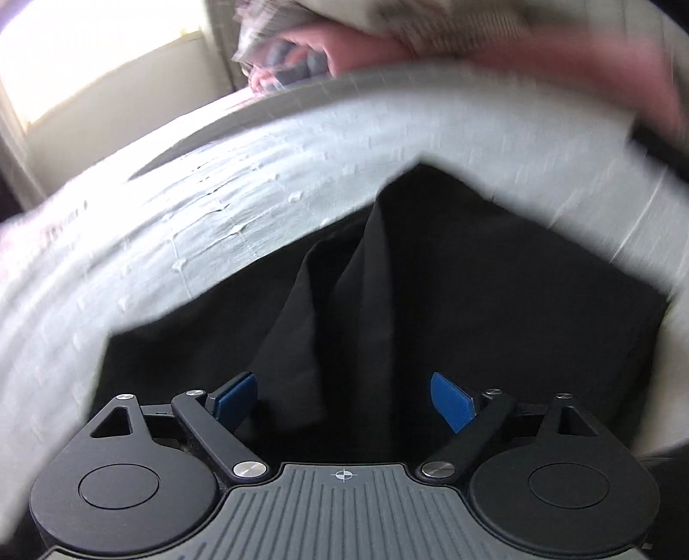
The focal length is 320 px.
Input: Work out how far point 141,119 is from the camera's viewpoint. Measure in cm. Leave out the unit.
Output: 155.0
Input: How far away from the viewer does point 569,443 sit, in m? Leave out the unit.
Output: 0.060
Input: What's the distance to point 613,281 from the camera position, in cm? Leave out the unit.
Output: 17.1
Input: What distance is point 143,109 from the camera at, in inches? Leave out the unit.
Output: 59.9
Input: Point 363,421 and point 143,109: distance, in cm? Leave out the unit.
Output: 230.7
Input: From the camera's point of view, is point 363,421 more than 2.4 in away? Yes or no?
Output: yes
